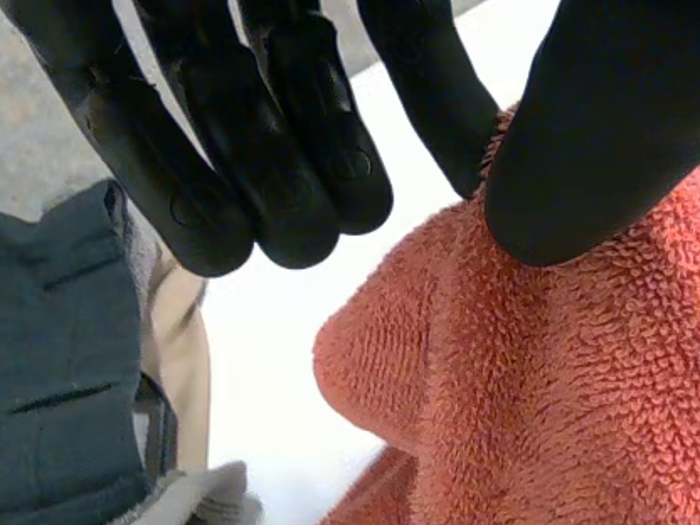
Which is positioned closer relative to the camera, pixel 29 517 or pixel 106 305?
pixel 29 517

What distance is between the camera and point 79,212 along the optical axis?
0.396 m

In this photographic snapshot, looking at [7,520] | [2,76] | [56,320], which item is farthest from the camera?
[2,76]

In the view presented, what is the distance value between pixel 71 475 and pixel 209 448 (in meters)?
0.109

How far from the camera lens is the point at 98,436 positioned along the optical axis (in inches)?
9.77

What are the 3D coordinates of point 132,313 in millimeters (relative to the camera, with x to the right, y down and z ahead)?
(-118, 28, 361)

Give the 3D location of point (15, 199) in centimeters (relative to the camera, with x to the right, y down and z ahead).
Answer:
(-35.6, -6.7, 71.4)

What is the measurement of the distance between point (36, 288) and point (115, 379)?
136mm

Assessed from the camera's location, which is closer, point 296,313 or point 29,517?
point 29,517

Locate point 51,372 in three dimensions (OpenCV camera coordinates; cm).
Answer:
(-14.1, 5.3, 31.6)

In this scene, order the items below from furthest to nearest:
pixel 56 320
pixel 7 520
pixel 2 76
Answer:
pixel 2 76 > pixel 56 320 > pixel 7 520

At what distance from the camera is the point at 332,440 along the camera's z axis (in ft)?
1.025

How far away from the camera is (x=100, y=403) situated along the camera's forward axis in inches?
10.42

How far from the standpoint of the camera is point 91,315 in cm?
36.2

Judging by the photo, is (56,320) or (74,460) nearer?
(74,460)

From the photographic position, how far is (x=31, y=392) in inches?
11.43

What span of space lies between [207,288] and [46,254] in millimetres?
117

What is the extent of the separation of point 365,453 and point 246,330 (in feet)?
0.483

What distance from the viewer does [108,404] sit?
0.860 feet

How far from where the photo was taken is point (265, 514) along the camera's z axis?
11.49 inches

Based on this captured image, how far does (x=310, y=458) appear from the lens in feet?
1.013

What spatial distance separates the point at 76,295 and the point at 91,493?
16.7cm

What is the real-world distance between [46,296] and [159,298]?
0.232ft
